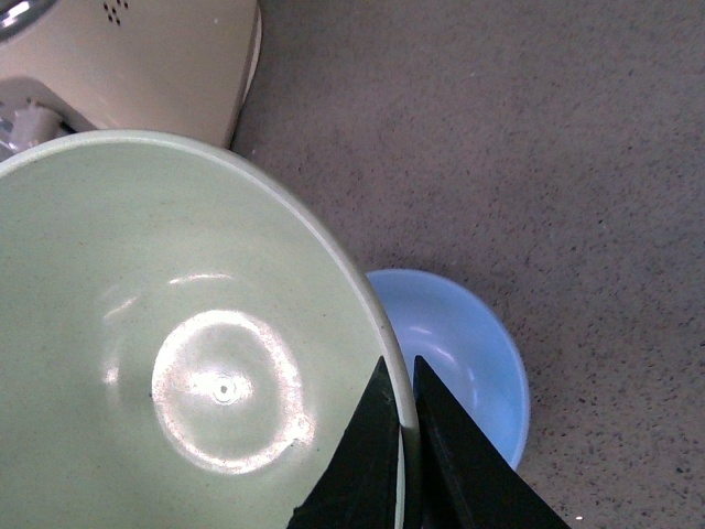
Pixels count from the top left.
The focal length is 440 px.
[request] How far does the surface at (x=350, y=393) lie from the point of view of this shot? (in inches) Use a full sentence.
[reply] The surface at (x=350, y=393) is at a depth of 4.8 inches.
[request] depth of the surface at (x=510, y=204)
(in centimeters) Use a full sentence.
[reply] The surface at (x=510, y=204) lies at roughly 29.5 centimeters from the camera.
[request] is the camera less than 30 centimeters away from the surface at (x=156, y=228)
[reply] yep
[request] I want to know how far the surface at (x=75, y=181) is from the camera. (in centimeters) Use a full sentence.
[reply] The distance between the lens and the surface at (x=75, y=181) is 10.5 centimeters.
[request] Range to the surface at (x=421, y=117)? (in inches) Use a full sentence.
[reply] The camera is separated from the surface at (x=421, y=117) by 13.4 inches.
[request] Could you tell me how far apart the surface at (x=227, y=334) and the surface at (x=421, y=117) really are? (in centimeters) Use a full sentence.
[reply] The 3D distance between the surface at (x=227, y=334) and the surface at (x=421, y=117) comes to 26.1 centimeters.
